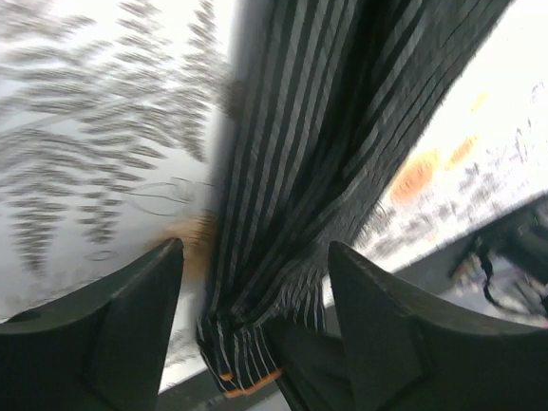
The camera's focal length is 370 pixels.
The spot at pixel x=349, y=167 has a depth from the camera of 15 cm.
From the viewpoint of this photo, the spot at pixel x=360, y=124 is 14 cm away.
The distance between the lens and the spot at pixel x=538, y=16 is 19 cm.
